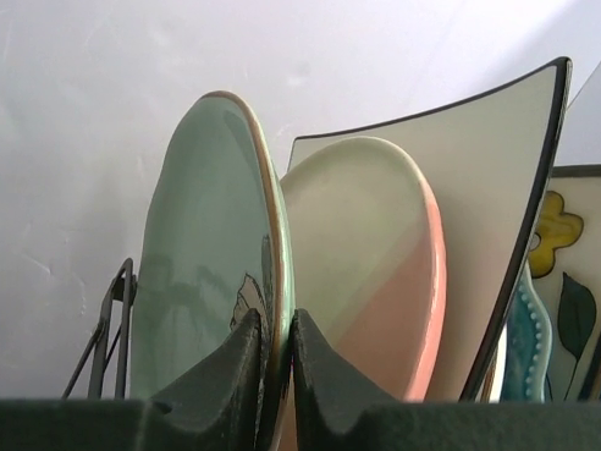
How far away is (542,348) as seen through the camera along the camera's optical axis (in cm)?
19.0

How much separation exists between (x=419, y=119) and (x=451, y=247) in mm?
80

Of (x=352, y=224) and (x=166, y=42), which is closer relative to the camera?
(x=352, y=224)

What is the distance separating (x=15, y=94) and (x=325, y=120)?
0.24 m

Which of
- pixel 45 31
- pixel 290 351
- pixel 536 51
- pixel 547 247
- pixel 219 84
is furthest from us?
pixel 536 51

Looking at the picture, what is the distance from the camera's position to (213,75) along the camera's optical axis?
13.91 inches

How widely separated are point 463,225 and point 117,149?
24.8cm

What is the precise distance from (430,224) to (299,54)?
0.827 feet

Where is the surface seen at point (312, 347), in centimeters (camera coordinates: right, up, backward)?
(0.3, -2.8, -10.7)

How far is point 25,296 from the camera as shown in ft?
1.15

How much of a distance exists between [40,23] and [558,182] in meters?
0.30

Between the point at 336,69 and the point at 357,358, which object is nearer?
the point at 357,358

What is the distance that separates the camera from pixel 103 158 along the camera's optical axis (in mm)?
335

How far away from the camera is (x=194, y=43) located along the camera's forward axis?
335 millimetres

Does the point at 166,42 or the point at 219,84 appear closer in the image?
the point at 166,42

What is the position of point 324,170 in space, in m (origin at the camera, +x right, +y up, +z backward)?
(0.013, 0.030, -0.270)

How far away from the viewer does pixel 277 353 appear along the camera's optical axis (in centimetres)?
11.9

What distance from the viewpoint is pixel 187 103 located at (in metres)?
0.35

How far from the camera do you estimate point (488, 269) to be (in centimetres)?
17.5

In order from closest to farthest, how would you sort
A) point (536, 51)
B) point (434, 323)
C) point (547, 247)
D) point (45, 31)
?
point (434, 323)
point (547, 247)
point (45, 31)
point (536, 51)

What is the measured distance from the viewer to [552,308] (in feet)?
0.75

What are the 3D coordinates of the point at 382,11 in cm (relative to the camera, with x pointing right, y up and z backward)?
(6.8, 17.7, -41.2)

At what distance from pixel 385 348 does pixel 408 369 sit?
16 mm
